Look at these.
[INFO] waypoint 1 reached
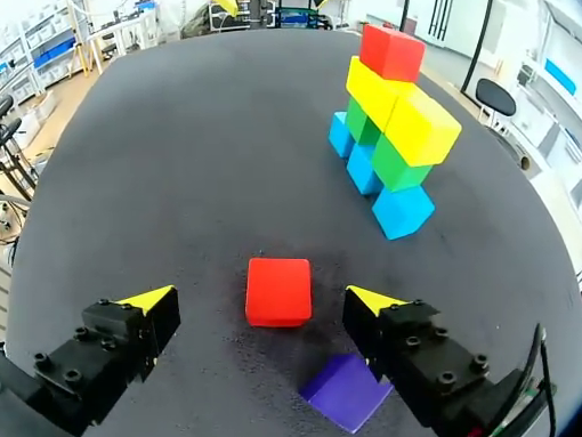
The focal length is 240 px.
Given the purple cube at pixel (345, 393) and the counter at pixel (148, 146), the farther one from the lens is the counter.
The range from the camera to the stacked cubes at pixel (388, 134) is 13.1 cm.
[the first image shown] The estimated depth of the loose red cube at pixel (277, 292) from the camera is 10.6 cm.
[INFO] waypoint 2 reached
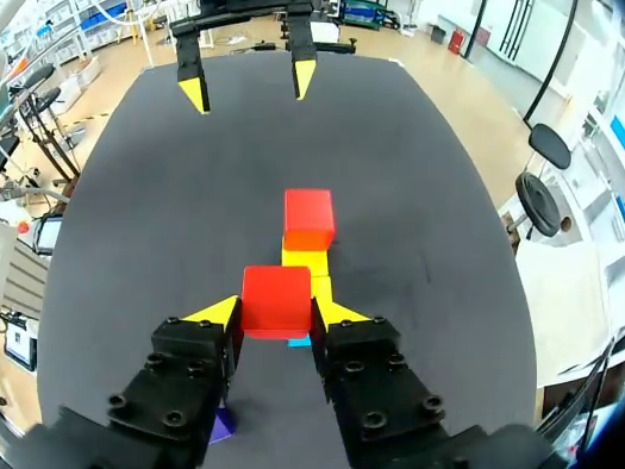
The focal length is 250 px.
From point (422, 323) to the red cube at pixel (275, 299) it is 21.0 cm.
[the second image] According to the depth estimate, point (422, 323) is 24.4 cm from the camera.
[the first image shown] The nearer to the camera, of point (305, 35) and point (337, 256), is point (337, 256).
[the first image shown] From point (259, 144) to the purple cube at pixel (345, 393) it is 19.5 cm.
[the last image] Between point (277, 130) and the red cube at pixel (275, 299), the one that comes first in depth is the red cube at pixel (275, 299).
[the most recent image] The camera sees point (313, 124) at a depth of 36.2 cm.
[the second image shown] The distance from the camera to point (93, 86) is 159.5 cm.
